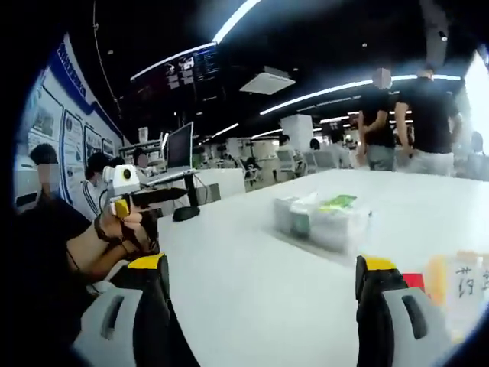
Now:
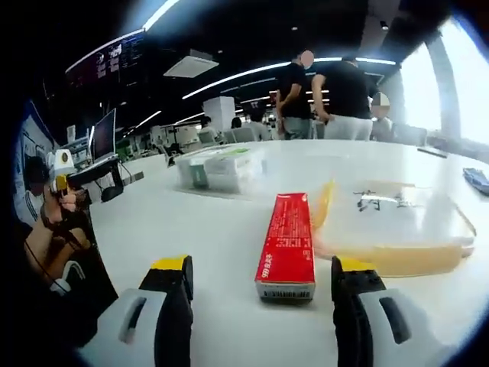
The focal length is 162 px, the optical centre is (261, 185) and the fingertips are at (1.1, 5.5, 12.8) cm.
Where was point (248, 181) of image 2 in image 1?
[355, 241]
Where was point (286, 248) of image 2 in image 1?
out of view
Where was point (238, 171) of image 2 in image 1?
[349, 231]
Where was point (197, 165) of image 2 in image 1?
[299, 213]
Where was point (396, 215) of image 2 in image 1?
out of view
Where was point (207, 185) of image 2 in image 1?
[308, 236]
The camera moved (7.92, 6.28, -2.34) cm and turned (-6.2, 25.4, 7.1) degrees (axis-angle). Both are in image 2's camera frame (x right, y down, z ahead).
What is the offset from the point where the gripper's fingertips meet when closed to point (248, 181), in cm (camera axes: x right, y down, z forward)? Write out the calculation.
In image 1: (355, 241)
Lens distortion: too large to triangulate
Estimated depth ≈ 32.6 cm
Right of the camera ≈ -2.5 cm
Down from the camera ≈ -0.9 cm
From the fingertips = (right, down, depth) - fingertips = (-2.5, -0.9, 32.6) - (1.1, 5.5, 12.8) = (-3.6, -6.4, 19.8) cm
Is that point where the fingertips would close? no
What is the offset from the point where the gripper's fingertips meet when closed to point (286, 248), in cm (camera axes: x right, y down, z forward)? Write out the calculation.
In image 1: out of view, so can't triangulate
Estimated depth ≈ 12.1 cm
Right of the camera ≈ 2.0 cm
Down from the camera ≈ 5.0 cm
From the fingertips = (right, down, depth) - fingertips = (2.0, 5.0, 12.1) - (1.1, 5.5, 12.8) = (0.9, -0.5, -0.7) cm
Is that point where the fingertips would close? yes
